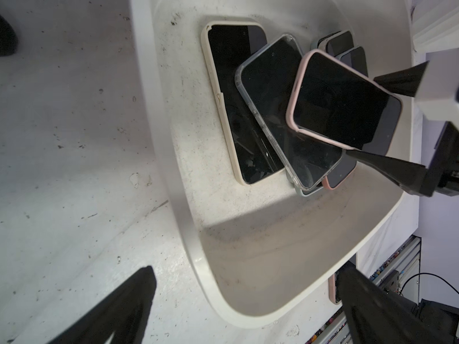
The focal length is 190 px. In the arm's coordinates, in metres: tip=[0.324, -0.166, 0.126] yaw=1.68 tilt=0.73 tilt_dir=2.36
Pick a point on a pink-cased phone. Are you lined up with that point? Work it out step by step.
Pink-cased phone: pixel (292, 124)
Where the gripper would land if lowered straight down: (185, 222)
Error right in the picture ≈ 0.100 m
Error up in the picture ≈ 0.091 m
Picture right, in the arm's axes = (cos(yaw), sin(yaw)) = (cos(1.68), sin(1.68)) = (-0.109, 0.994)
Picture up, in the arm's axes = (-sin(yaw), cos(yaw)) = (-0.994, -0.109)
Move = error right · picture right + error up · picture up = 0.100 · (-0.109, 0.994) + 0.091 · (-0.994, -0.109) = (-0.101, 0.089) m
New position = tip + move = (0.324, -0.166) + (-0.101, 0.089) = (0.223, -0.077) m
Distance to move = √((-0.101)² + 0.089²) = 0.135 m
Lined up (within 0.02 m)? 0.135 ≥ 0.02, so no
